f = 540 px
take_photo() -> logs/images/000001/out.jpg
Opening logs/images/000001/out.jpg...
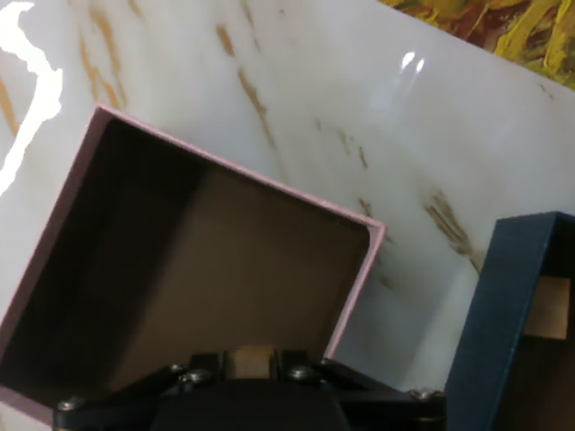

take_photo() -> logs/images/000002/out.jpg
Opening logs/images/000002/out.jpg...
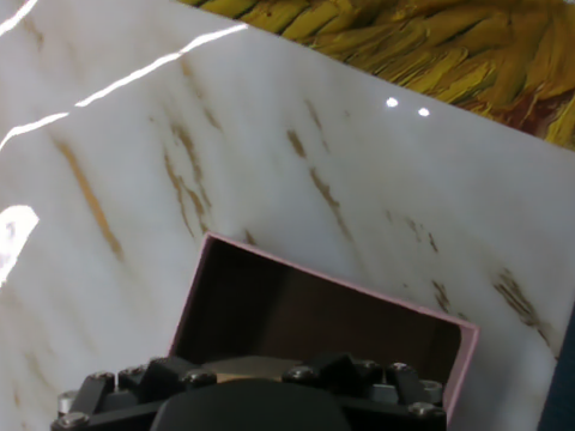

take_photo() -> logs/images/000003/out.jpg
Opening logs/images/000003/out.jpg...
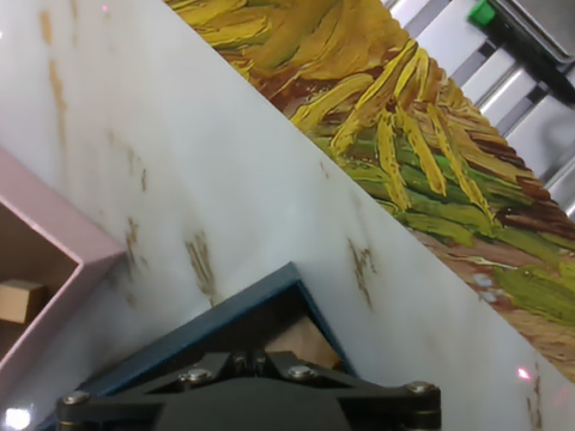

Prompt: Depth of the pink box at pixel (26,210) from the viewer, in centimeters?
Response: 25.6 cm.

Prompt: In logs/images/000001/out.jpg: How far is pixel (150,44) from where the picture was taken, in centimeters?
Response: 32.1 cm.

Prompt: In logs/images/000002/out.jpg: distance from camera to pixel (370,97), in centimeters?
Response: 35.0 cm.

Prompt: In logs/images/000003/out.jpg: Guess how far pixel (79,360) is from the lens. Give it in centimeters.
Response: 32.2 cm.

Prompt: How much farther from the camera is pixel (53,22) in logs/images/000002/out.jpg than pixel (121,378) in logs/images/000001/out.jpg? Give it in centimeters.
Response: 4.6 cm.

